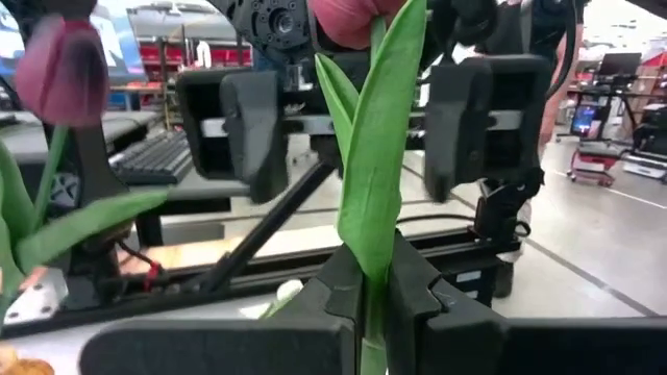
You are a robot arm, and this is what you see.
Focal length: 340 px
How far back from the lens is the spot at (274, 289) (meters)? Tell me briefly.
Seen from the camera, the spot at (274, 289) lies at a depth of 0.456 m.

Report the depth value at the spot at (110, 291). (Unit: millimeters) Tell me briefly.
Seen from the camera, the spot at (110, 291) lies at a depth of 410 mm.

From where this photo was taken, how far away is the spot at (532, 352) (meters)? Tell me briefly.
The distance between the lens and the spot at (532, 352) is 0.035 m.

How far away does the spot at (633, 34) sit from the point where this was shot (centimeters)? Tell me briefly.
From the lens, the spot at (633, 34) is about 378.4 cm away.

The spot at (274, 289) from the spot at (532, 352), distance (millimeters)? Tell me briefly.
The real-world distance between the spot at (274, 289) and the spot at (532, 352) is approximately 449 mm.

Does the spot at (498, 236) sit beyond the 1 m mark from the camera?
No

